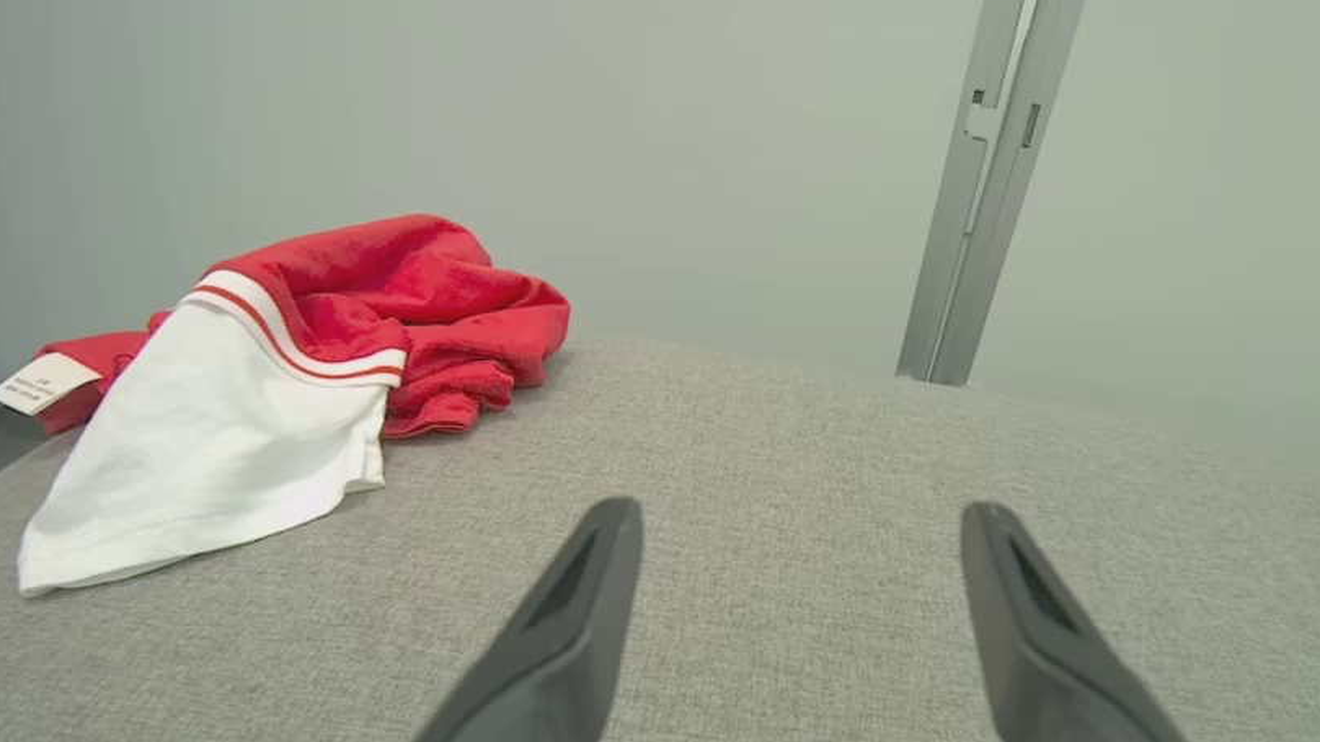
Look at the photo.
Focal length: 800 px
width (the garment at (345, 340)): 99 millimetres
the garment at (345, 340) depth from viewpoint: 321 millimetres
